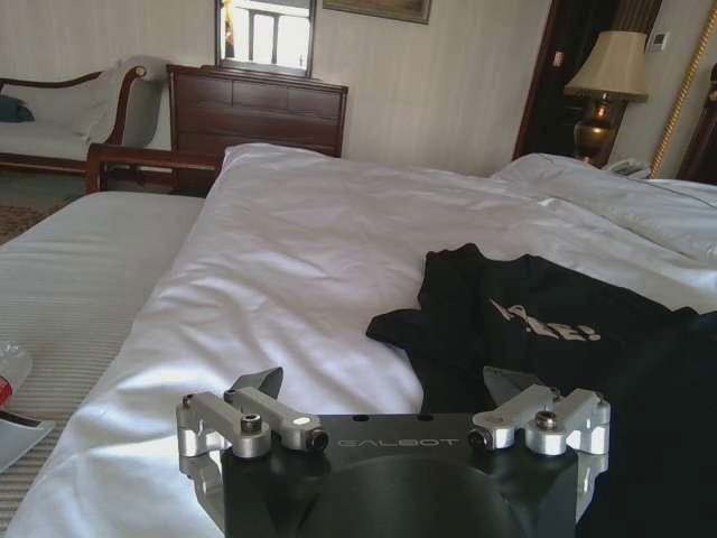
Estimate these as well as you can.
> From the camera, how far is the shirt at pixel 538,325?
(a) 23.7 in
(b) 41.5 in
a
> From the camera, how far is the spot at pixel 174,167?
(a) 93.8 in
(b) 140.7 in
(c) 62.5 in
c
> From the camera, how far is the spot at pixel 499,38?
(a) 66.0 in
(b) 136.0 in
b
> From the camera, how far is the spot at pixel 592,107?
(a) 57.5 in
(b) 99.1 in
b
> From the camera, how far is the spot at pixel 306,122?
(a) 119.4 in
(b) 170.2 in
a
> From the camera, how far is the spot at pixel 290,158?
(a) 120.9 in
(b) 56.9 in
b
